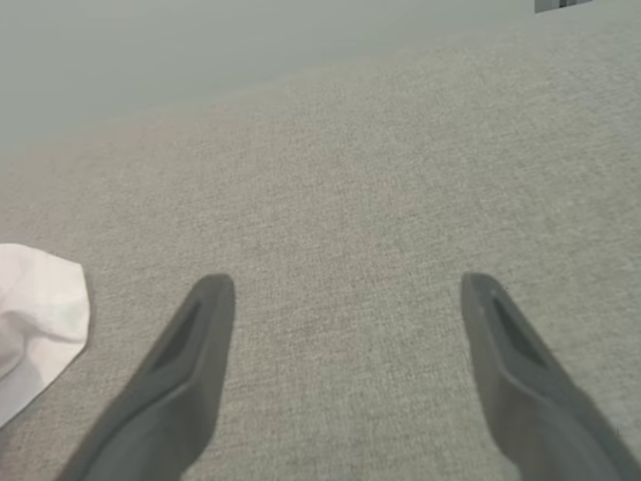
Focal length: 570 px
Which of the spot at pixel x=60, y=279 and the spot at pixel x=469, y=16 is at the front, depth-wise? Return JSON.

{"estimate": "spot at pixel x=60, y=279"}

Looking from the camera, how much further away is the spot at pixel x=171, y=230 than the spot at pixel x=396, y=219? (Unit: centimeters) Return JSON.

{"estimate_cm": 3.3}

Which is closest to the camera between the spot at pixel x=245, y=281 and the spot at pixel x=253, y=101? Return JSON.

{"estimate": "spot at pixel x=245, y=281"}

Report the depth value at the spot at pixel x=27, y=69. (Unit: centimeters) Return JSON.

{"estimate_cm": 64.8}

